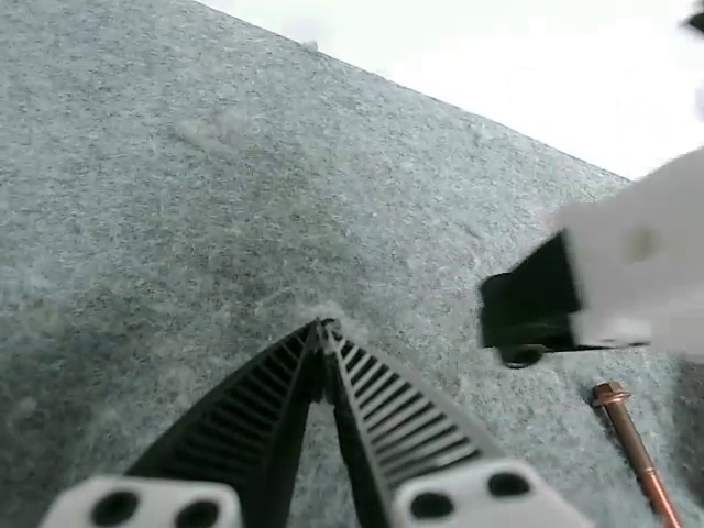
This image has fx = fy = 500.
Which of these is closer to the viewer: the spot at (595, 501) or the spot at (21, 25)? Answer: The spot at (595, 501).
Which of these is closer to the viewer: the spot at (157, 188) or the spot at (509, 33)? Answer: The spot at (157, 188).
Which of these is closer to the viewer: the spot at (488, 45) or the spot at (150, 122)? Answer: The spot at (150, 122).
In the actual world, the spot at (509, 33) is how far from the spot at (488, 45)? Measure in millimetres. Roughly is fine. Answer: 18 mm.
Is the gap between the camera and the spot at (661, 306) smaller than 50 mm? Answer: No.
